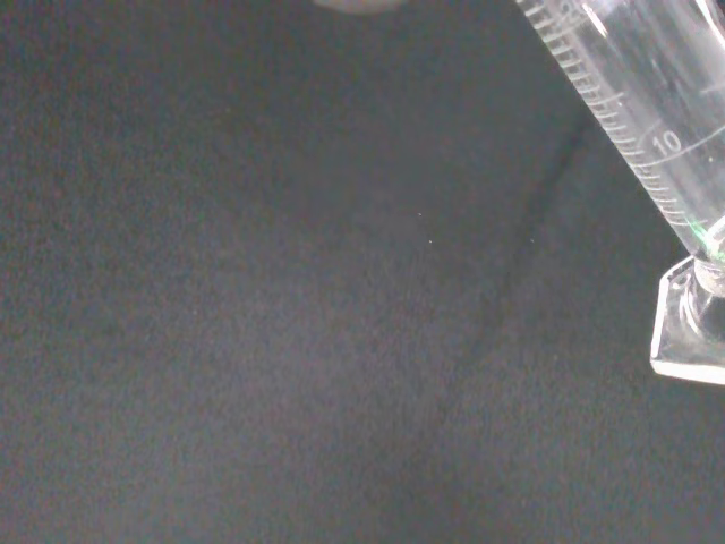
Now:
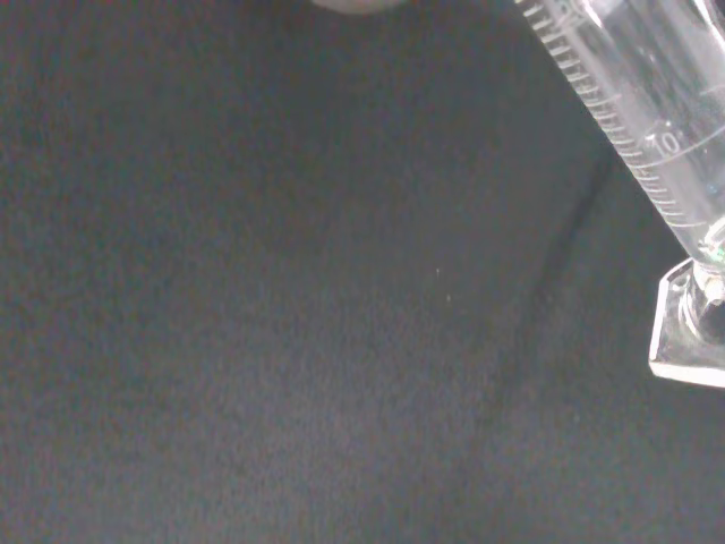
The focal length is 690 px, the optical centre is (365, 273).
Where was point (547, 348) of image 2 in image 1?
[528, 290]
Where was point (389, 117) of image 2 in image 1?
[369, 48]
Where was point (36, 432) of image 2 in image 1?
[6, 381]
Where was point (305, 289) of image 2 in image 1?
[282, 233]
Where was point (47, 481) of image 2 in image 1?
[21, 428]
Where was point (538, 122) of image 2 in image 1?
[528, 55]
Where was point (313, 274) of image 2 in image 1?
[290, 218]
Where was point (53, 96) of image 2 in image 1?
[1, 25]
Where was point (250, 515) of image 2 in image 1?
[231, 456]
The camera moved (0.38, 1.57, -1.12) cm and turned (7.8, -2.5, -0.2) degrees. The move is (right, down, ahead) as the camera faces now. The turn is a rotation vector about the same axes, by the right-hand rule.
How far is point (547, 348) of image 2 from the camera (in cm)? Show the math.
Same point in image 1: (528, 290)
Lens distortion: small
Corrected for the turn = (528, 290) rotated by (-7.8, 2.5, 0.2) degrees = (562, 386)
Disparity in y = 386 - 348 = 38 px
Pixels from centre = 386 - 273 = 113 px
Depth = (focal length × move down - pixels from centre × move ahead) / disparity = (690 × 1.57 - 113 × (-1.12)) / 38 = (1083.3 - (-126.56)) / 38 = 1209.86 / 38 = 31.8 cm
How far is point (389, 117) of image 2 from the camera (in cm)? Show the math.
Same point in image 1: (369, 48)
Lens distortion: small
Corrected for the turn = (369, 48) rotated by (-7.8, 2.5, 0.2) degrees = (399, 148)
Disparity in y = 148 - 117 = 31 px
Pixels from centre = 148 - 273 = -125 px
Depth = (focal length × move down - pixels from centre × move ahead) / disparity = (690 × 1.57 - (-125) × (-1.12)) / 31 = (1083.3 - 140) / 31 = 943.3 / 31 = 30.4 cm
